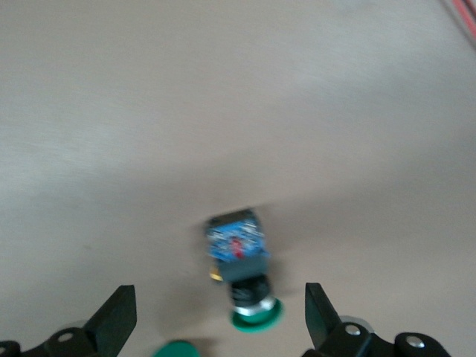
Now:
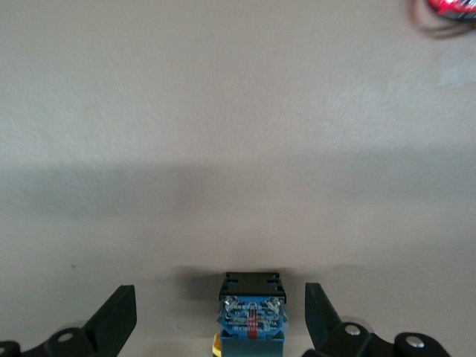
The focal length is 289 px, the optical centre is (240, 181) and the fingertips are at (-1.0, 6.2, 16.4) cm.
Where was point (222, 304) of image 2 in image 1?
[210, 239]
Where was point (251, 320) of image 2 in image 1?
[236, 245]
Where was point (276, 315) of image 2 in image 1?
[255, 236]
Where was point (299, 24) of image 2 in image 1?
out of view
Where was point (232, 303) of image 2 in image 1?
[217, 236]
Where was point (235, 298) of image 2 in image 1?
[218, 231]
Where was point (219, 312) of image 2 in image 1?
[210, 246]
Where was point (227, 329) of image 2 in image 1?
[220, 257]
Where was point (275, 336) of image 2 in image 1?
[258, 252]
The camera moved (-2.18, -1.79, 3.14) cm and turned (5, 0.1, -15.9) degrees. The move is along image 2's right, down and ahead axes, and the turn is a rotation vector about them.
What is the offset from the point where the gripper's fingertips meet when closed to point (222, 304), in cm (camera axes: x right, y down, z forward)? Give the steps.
Match in image 1: (210, 239)
Lens distortion: small
Corrected for the turn = (210, 239) rotated by (-5, -0.1, 15.9) degrees = (190, 255)
Parallax in y = 255 - 304 = -49 px
Pixels from centre = 255 - 181 = 74 px
Depth = (focal length * move down - pixels from centre * move ahead) / parallax = (289 * (-1.79) - 74 * 3.14) / (-49) = (-517.31 - 232.36) / (-49) = -749.67 / (-49) = 15.3 cm
Right of the camera = (x - centre x) * depth / focal length = (222 - 240) * 15.3 / 289 = -1.0 cm
Down from the camera = (y - centre y) * depth / focal length = (304 - 181) * 15.3 / 289 = 6.5 cm
Offset = (right, down, depth) - fingertips = (-1.0, 6.5, 15.3) - (-1.0, 6.2, 16.4) = (0.0, 0.3, -1.1) cm
Between the fingers? yes
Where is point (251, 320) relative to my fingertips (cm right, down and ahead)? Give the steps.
Match in image 1: (236, 245)
Lens distortion: small
Corrected for the turn = (236, 245) rotated by (-5, -0.1, 15.9) degrees = (214, 268)
Parallax in y = 268 - 320 = -52 px
Pixels from centre = 268 - 181 = 87 px
Depth = (focal length * move down - pixels from centre * move ahead) / parallax = (289 * (-1.79) - 87 * 3.14) / (-52) = (-517.31 - 273.18) / (-52) = -790.49 / (-52) = 15.2 cm
Right of the camera = (x - centre x) * depth / focal length = (251 - 240) * 15.2 / 289 = 0.6 cm
Down from the camera = (y - centre y) * depth / focal length = (320 - 181) * 15.2 / 289 = 7.3 cm
Offset = (right, down, depth) - fingertips = (0.6, 7.3, 15.2) - (-1.0, 6.2, 16.4) = (1.6, 1.1, -1.2) cm
Between the fingers? maybe
